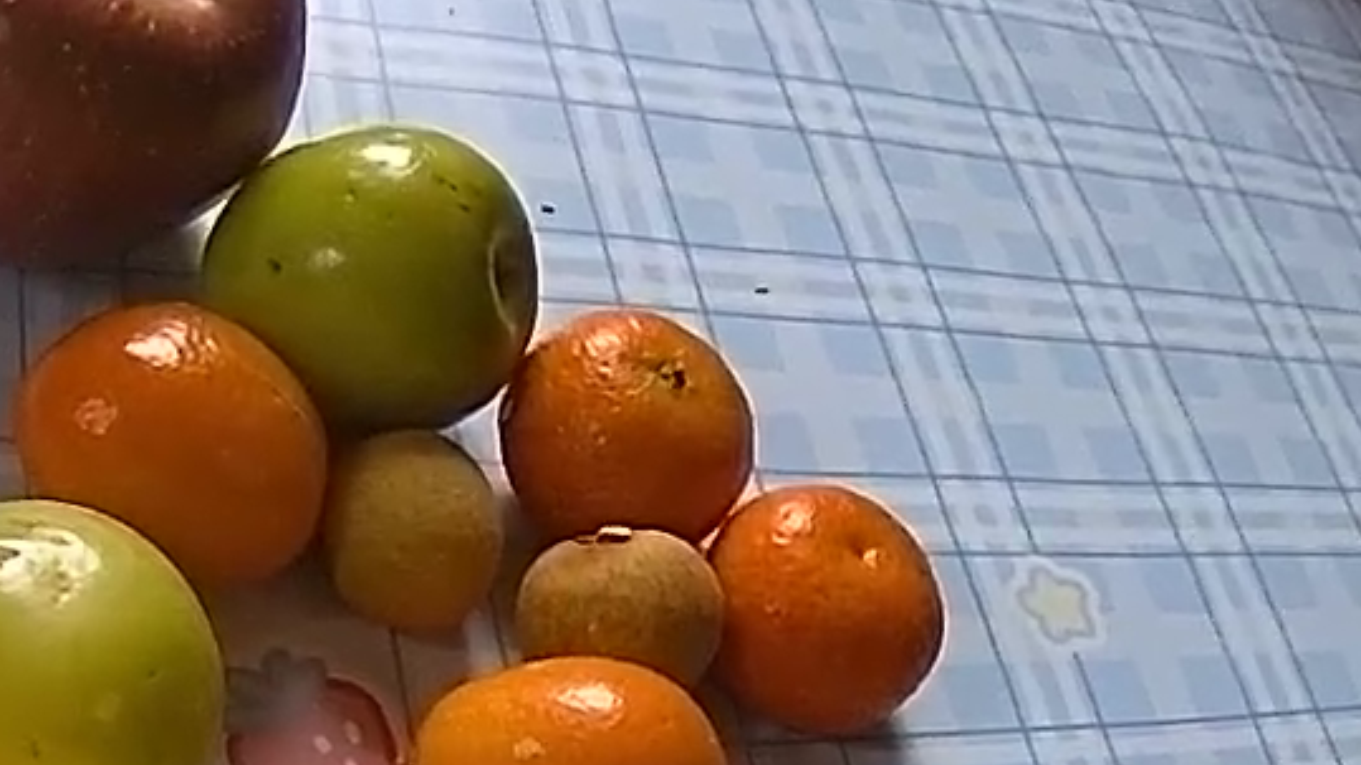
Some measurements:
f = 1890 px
Suppose wrapping paper unrolled sideways across the frame reached the green apple near (374, 261) first and the red apple near (79, 56) second. Which edge, right or left, did it start at?
Right
If I put my fingers on the right side of the large orange near (821, 579), from the camera's view, are they between the large orange near (821, 579) and the red apple near (79, 56)?
No
Would panning the wrist camera slightly right bring the green apple near (374, 261) nearer the image centre?
No
If you index the photo as a matrix with rows counted from the top, does the green apple near (374, 261) sit in a later row than the red apple near (79, 56)?
Yes
